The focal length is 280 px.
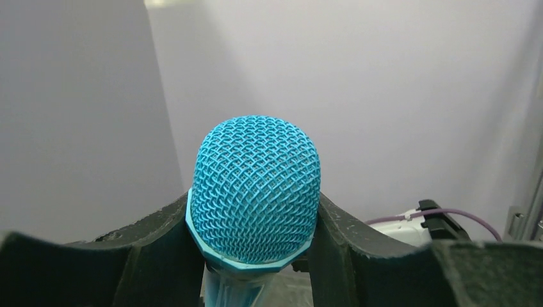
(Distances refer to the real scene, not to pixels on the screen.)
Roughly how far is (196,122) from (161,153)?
155mm

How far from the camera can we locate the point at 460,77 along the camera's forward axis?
642 mm

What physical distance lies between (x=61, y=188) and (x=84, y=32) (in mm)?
365

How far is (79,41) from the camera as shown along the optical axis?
63.0 centimetres

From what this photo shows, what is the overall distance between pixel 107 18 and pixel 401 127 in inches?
31.59

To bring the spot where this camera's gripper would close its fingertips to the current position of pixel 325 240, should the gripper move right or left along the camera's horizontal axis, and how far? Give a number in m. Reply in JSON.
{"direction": "right", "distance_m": 0.025}

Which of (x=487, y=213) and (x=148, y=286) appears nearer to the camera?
(x=148, y=286)

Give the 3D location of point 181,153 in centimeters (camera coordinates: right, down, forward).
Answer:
(-30.4, -0.5, 94.0)

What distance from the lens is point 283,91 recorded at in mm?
761

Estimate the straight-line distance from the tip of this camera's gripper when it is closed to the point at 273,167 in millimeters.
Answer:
70

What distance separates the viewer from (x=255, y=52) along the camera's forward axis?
0.74 metres

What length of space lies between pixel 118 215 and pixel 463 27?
0.97 metres

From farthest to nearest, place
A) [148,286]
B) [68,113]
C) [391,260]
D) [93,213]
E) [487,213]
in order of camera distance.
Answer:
[487,213], [93,213], [68,113], [148,286], [391,260]

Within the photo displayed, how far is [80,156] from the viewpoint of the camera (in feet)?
2.12

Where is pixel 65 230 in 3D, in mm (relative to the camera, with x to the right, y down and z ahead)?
(-463, 170, 616)

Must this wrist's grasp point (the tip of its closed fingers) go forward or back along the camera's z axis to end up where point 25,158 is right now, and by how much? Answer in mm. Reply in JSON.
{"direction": "forward", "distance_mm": 394}

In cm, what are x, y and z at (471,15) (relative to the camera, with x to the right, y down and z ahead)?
(43.9, -30.6, 59.8)

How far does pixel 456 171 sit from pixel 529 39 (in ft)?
1.06

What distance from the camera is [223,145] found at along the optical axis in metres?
0.08

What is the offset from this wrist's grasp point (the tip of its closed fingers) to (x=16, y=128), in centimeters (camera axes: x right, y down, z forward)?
(-48.3, -6.8, 37.7)

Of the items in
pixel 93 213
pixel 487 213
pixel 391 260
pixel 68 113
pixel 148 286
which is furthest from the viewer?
pixel 487 213

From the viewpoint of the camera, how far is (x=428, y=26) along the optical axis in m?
0.62

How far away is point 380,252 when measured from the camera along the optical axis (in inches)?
2.46

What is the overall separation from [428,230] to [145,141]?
75.4cm

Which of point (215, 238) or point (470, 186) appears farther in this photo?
point (470, 186)

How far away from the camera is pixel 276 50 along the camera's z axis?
727 millimetres
